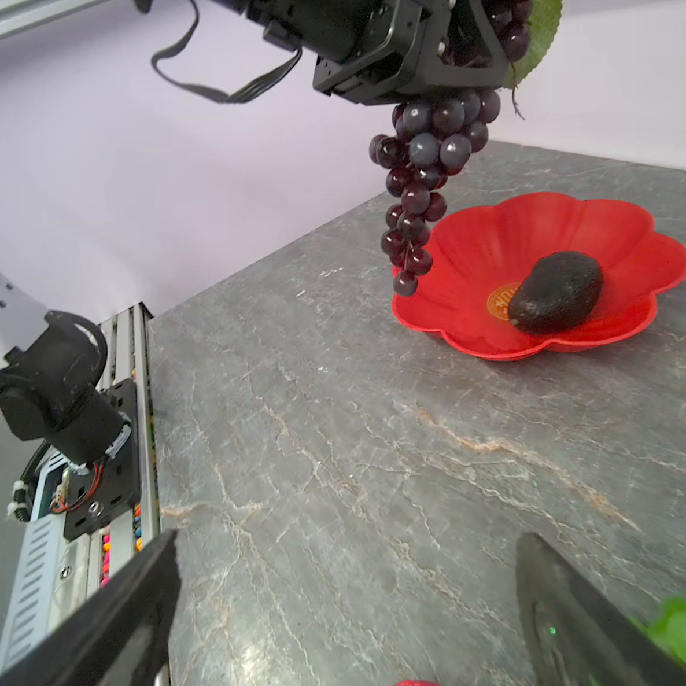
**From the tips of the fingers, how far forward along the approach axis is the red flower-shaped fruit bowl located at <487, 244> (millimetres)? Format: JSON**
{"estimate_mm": 394}

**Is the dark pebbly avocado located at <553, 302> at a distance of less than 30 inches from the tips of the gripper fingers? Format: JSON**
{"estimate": true}

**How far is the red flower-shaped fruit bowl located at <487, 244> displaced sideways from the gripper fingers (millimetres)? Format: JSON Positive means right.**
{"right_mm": 175}

